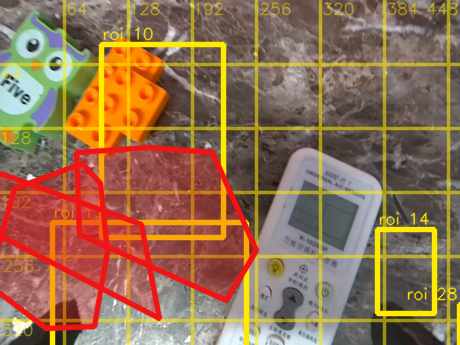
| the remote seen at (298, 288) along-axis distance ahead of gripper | 1.6 inches. |
